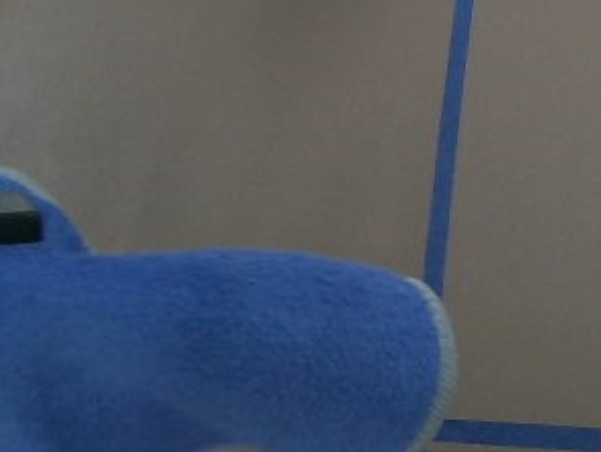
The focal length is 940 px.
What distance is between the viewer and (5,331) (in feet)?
0.811

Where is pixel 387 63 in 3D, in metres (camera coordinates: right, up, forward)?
(0.046, 0.085, 0.494)

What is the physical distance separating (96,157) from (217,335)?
0.313 m

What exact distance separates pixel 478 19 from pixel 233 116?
14.0cm

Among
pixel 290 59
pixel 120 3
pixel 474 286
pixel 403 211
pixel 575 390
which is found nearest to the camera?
pixel 575 390

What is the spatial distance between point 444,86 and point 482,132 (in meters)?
0.036

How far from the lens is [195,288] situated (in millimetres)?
244

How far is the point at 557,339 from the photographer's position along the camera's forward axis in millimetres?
398

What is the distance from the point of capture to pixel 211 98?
1.719ft

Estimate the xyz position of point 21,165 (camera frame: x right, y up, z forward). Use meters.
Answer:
(-0.155, 0.034, 0.548)

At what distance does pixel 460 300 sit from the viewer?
422mm

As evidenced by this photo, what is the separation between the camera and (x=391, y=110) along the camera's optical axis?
1.575 feet

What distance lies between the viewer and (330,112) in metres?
0.492

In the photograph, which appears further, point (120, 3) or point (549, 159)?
point (120, 3)

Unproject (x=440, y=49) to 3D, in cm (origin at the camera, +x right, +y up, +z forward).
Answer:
(7.3, 9.2, 48.7)

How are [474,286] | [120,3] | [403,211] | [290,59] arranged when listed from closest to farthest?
[474,286]
[403,211]
[290,59]
[120,3]

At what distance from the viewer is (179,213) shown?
497 millimetres

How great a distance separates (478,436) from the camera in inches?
15.41

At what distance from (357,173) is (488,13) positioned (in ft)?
0.366

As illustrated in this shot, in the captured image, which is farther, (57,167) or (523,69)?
(57,167)

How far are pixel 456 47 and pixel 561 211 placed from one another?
0.112 metres

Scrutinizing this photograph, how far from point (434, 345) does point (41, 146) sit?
365 millimetres
